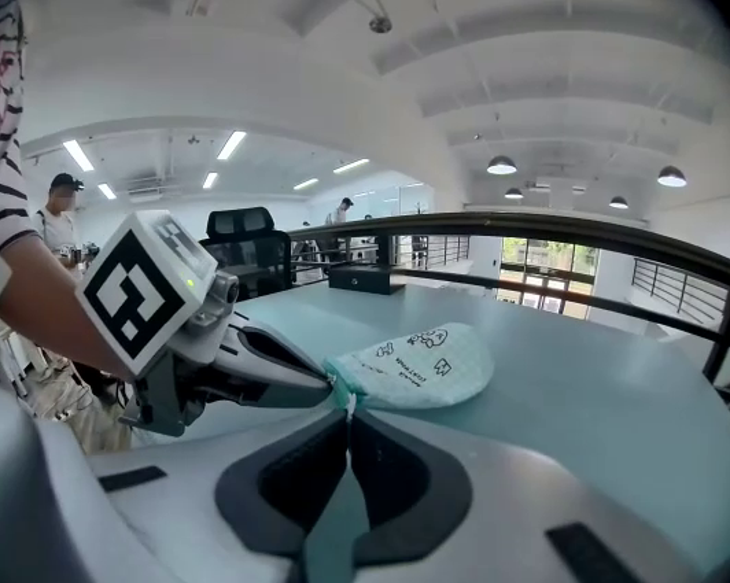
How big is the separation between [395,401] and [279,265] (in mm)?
1107

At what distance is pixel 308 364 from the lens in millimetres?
175

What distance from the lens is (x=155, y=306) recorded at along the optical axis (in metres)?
0.079

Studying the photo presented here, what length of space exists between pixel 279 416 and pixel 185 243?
0.641 feet

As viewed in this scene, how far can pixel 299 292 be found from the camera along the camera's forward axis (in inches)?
28.84

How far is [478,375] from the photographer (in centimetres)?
20.6

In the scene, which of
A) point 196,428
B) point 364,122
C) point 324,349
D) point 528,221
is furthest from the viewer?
point 364,122

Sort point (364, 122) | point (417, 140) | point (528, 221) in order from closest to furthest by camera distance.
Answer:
1. point (528, 221)
2. point (364, 122)
3. point (417, 140)

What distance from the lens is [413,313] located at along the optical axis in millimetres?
503

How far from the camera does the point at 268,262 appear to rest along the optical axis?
109.8cm

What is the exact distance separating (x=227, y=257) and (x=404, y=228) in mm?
900

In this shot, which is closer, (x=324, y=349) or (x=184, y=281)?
(x=184, y=281)

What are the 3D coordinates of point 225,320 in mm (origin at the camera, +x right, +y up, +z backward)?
(-109, -22, -141)

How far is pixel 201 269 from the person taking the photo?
116mm

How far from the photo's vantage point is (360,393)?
0.696 feet

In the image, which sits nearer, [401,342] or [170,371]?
[170,371]

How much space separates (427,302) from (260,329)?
1.626 ft

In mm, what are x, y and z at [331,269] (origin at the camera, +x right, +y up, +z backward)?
(-123, 81, -753)

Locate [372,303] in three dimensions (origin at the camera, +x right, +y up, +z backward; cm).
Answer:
(2.1, -3.5, -58.1)

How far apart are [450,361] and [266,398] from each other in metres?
0.187

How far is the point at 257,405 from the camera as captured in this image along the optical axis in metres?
0.128

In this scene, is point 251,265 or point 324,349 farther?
point 251,265

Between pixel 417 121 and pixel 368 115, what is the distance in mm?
1263
